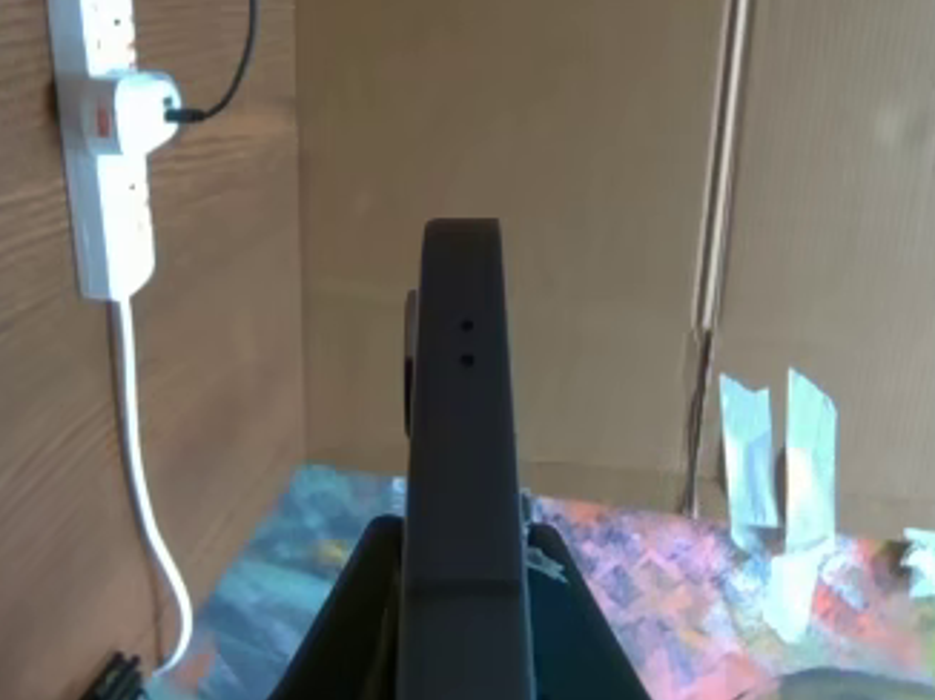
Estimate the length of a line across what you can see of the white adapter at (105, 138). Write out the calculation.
Real span ~ 6.9 cm
Edge pixels: (61, 143), (175, 131)
Span in pixels = sqrt((175 - 61)**2 + (143 - 131)**2) = 115 px
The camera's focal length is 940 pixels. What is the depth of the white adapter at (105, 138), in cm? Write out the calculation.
Depth = focal length * real span / span in pixels = 940 * 6.9 / 115 = 56.4 cm
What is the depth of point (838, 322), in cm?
94.8
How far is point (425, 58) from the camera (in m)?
0.949
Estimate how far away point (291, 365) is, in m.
1.020
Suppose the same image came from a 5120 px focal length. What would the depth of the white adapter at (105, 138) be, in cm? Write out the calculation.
Depth = focal length * real span / span in pixels = 5120 * 6.9 / 115 = 307.2 cm
